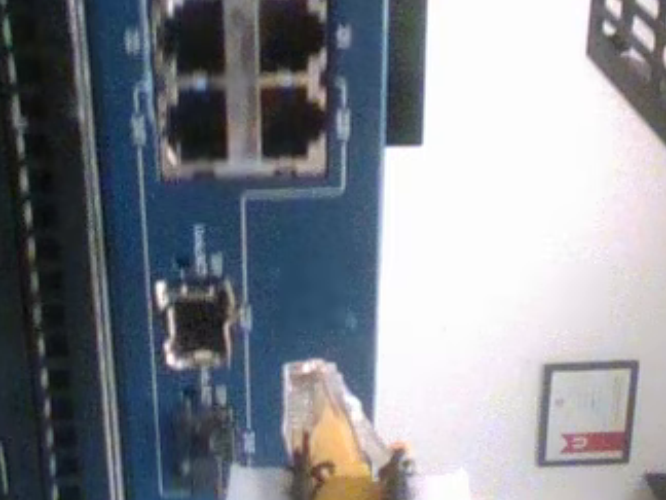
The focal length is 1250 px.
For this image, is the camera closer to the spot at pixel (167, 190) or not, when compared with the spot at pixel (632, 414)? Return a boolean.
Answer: True
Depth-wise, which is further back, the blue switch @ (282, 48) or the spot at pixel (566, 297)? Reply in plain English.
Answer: Between the blue switch @ (282, 48) and the spot at pixel (566, 297), the object deeper in the scene is the spot at pixel (566, 297).
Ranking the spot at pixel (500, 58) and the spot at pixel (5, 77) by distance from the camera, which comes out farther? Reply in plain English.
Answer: Between the spot at pixel (5, 77) and the spot at pixel (500, 58), the one that lies farther from the camera is the spot at pixel (500, 58).
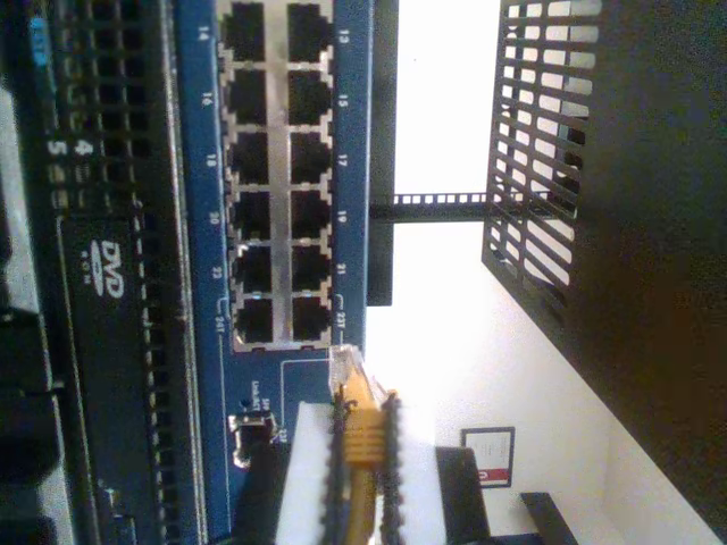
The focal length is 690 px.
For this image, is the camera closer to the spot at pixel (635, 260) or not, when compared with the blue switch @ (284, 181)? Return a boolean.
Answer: False
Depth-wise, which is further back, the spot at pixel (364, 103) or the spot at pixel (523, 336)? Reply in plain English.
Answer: Between the spot at pixel (364, 103) and the spot at pixel (523, 336), the object deeper in the scene is the spot at pixel (523, 336).
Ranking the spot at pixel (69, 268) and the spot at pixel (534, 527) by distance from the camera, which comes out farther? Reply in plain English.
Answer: Between the spot at pixel (534, 527) and the spot at pixel (69, 268), the one that lies farther from the camera is the spot at pixel (534, 527).
